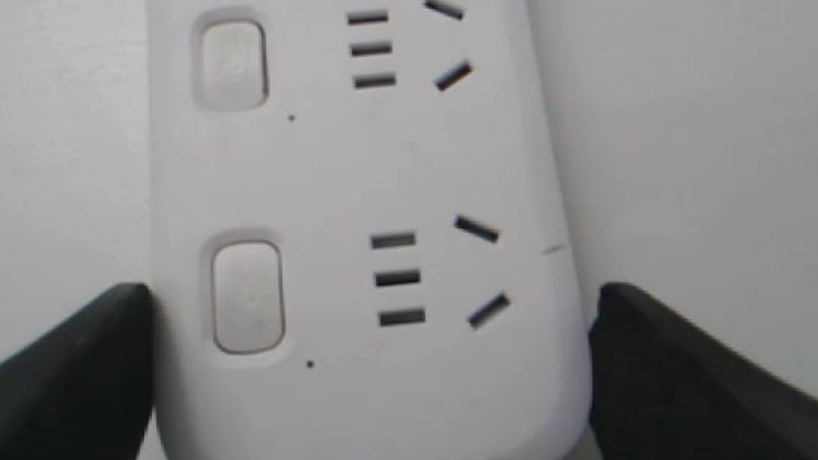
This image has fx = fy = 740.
* **alignment offset from the gripper axis to the power strip at (373, 414) (m):** 0.001 left, 0.001 down
* **hand lateral shift for the end switch at (248, 292) (m):** 0.020 left
